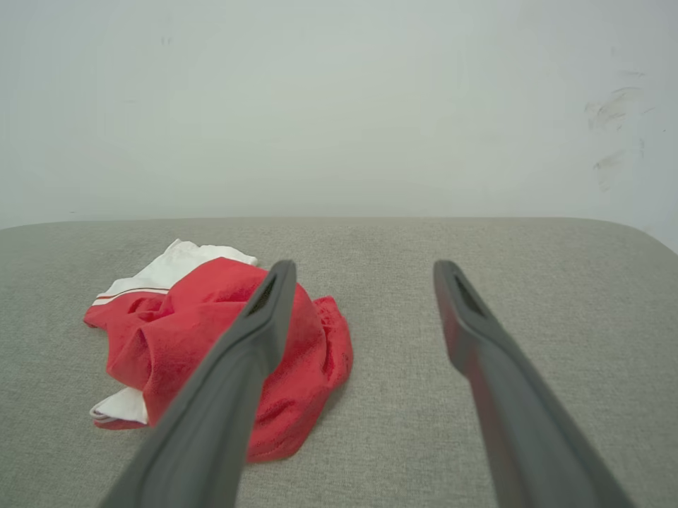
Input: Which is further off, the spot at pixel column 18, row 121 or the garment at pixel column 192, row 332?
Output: the spot at pixel column 18, row 121
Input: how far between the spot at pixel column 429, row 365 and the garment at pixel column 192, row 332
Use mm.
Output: around 176 millimetres
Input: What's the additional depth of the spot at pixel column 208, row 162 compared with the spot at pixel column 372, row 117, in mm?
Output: around 96 millimetres
